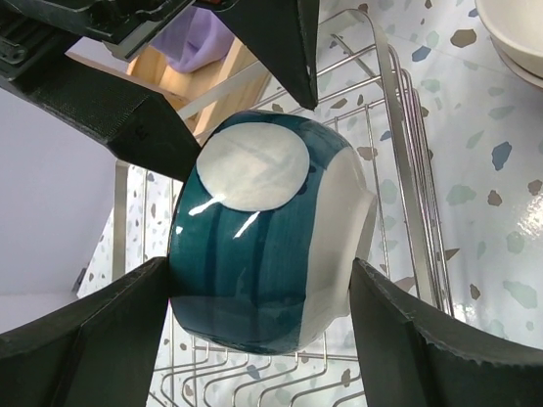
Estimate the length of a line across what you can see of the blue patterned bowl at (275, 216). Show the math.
Physical span: about 9.6 cm
Edges: (233, 348), (308, 120)
Span in pixels = sqrt((308 - 233)^2 + (348 - 120)^2) = 240 px
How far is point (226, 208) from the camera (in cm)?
13.5
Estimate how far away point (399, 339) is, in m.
0.09
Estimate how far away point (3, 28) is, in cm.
14.8
